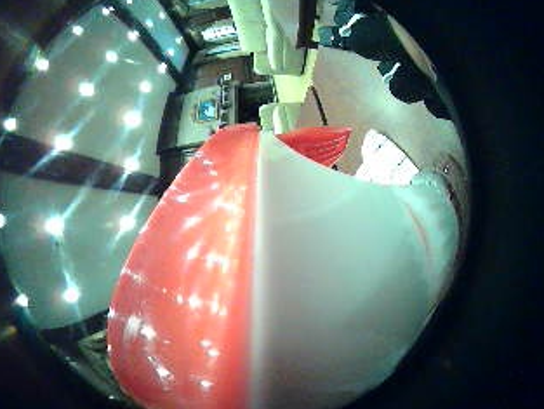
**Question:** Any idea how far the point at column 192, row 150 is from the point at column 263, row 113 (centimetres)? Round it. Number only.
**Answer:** 237

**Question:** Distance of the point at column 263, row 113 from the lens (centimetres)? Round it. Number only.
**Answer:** 162

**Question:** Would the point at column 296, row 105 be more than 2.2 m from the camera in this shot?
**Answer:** no

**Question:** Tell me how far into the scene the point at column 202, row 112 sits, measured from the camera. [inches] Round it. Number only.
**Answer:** 103

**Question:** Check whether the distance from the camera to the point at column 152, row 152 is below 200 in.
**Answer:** yes

